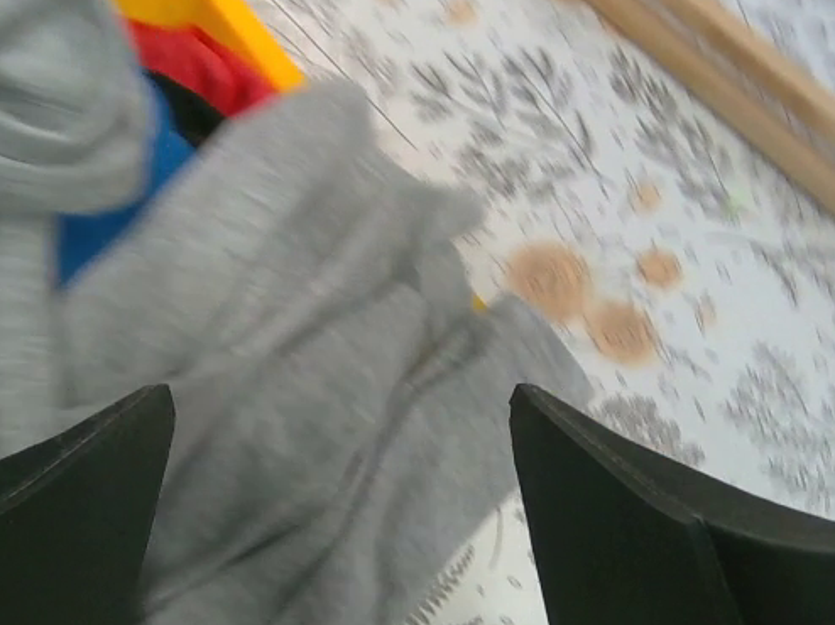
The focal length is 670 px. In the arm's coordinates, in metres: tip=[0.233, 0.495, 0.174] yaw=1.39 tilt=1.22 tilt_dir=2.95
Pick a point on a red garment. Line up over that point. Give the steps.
Red garment: pixel (185, 54)
Going straight down, the gripper lands at: (339, 444)
Error right in the picture ≈ -0.064 m
Error up in the picture ≈ 0.163 m
Picture right, in the arm's axes = (cos(yaw), sin(yaw)) = (cos(1.39), sin(1.39)) = (0.180, 0.984)
Picture up, in the arm's axes = (-sin(yaw), cos(yaw)) = (-0.984, 0.180)
Move = error right · picture right + error up · picture up = -0.064 · (0.180, 0.984) + 0.163 · (-0.984, 0.180) = (-0.172, -0.034) m
New position = tip + move = (0.233, 0.495) + (-0.172, -0.034) = (0.061, 0.461) m
Length of the move = √((-0.172)² + (-0.034)²) = 0.175 m
Lined up before the move (within 0.02 m)? 0.175 ≥ 0.02, so no
